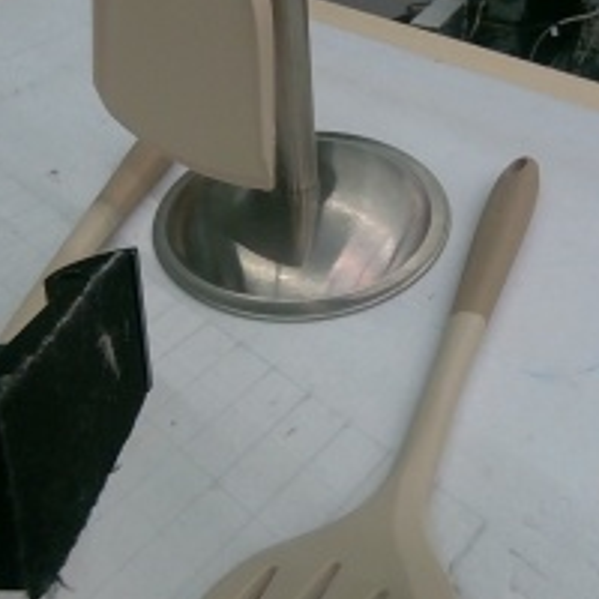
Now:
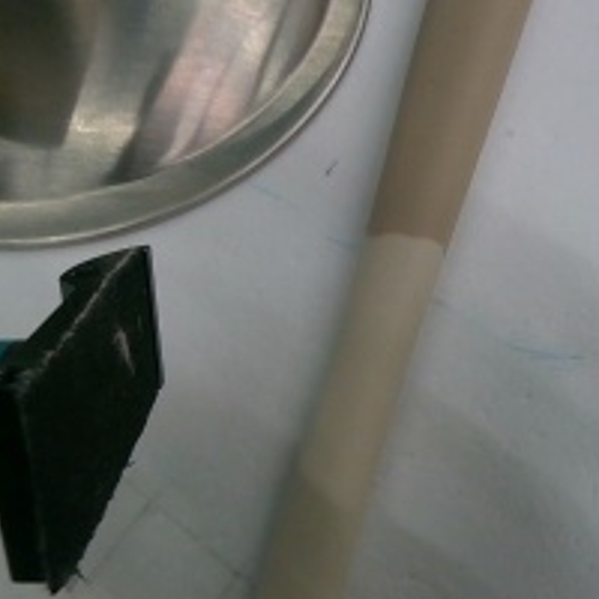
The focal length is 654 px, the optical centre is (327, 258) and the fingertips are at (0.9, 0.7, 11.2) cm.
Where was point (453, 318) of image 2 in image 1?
[493, 359]
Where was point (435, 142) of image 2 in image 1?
[481, 278]
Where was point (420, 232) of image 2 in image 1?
[474, 311]
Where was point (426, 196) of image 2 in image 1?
[477, 298]
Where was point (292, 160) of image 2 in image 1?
[412, 292]
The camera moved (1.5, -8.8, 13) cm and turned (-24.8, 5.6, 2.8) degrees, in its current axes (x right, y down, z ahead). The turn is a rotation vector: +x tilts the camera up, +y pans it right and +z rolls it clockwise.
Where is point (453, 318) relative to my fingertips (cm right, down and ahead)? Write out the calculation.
Same point in image 1: (493, 359)
Lens distortion: small
With the camera's turn undone = (493, 359) rotated by (24.8, -5.6, -2.8) degrees = (427, 64)
Disparity in y = 64 - 318 = -254 px
Pixels from centre = 64 - 258 = -194 px
Depth = (focal length * move down - pixels from centre * move ahead) / disparity = (654 * (-8.8) - (-194) * 13) / (-254) = (-5755.2 - (-2522)) / (-254) = -3233.2 / (-254) = 12.7 cm
Right of the camera = (x - centre x) * depth / focal length = (453 - 327) * 12.7 / 654 = 2.4 cm
Down from the camera = (y - centre y) * depth / focal length = (318 - 258) * 12.7 / 654 = 1.2 cm
From the fingertips = (right, down, depth) - fingertips = (2.4, 1.2, 12.7) - (0.9, 0.7, 11.2) = (1.5, 0.5, 1.5) cm
Between the fingers? maybe
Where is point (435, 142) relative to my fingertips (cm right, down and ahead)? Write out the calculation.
Same point in image 1: (481, 278)
Lens distortion: small
With the camera's turn undone = (481, 278) rotated by (24.8, -5.6, -2.8) degrees = (418, -25)
Disparity in y = -25 - 142 = -167 px
Pixels from centre = -25 - 258 = -283 px
Depth = (focal length * move down - pixels from centre * move ahead) / disparity = (654 * (-8.8) - (-283) * 13) / (-167) = (-5755.2 - (-3679)) / (-167) = -2076.2 / (-167) = 12.4 cm
Right of the camera = (x - centre x) * depth / focal length = (435 - 327) * 12.4 / 654 = 2.0 cm
Down from the camera = (y - centre y) * depth / focal length = (142 - 258) * 12.4 / 654 = -2.2 cm
From the fingertips = (right, down, depth) - fingertips = (2.0, -2.2, 12.4) - (0.9, 0.7, 11.2) = (1.1, -2.9, 1.2) cm
Between the fingers? no
